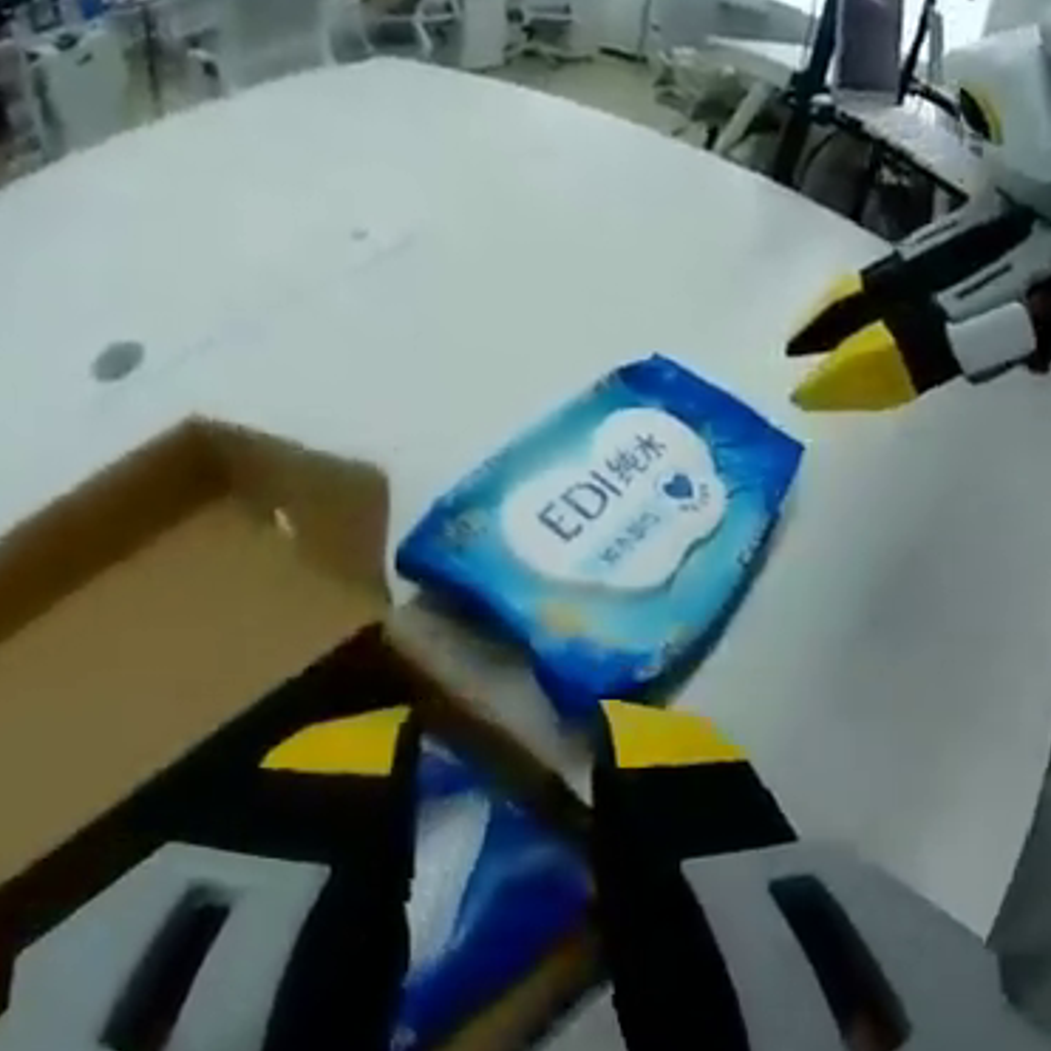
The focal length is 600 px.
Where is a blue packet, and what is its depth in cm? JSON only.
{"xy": [607, 536], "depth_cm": 23.3}
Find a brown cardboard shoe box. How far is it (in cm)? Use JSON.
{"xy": [46, 788], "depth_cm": 11.1}
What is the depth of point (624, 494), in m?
0.248
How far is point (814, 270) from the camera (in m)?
0.490
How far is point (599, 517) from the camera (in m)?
0.239
